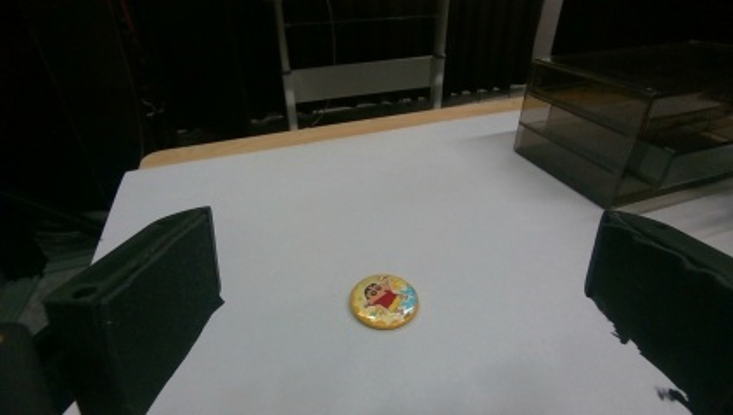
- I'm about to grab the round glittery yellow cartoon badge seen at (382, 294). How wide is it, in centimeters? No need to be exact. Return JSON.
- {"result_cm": 4}
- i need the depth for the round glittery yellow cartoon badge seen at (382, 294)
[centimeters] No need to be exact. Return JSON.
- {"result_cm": 25}
